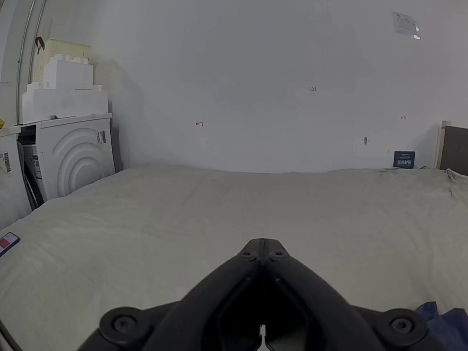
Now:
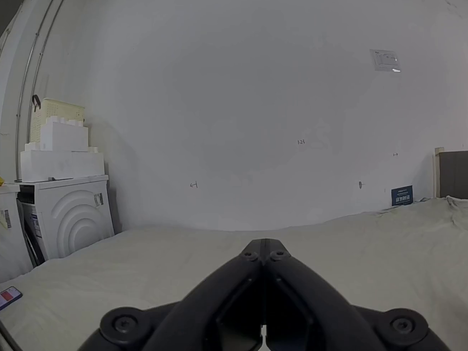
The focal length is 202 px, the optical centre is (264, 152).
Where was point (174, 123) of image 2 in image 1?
[183, 60]
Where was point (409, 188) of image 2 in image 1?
[412, 154]
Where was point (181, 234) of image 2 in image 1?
[184, 171]
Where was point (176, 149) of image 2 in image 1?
[184, 86]
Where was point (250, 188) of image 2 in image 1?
[257, 129]
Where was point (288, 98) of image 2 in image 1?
[303, 44]
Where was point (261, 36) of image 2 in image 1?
out of view
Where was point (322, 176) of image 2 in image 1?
[329, 125]
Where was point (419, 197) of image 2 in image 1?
[420, 164]
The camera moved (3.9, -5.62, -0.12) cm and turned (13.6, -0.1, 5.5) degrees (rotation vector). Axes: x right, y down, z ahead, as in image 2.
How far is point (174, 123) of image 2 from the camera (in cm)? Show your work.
Same point in image 1: (183, 60)
Lens distortion: too large to triangulate
Depth by eye ≈ 116.6 cm
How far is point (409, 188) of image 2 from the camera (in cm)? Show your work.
Same point in image 1: (412, 154)
Lens distortion: too large to triangulate
Depth by eye ≈ 109.7 cm
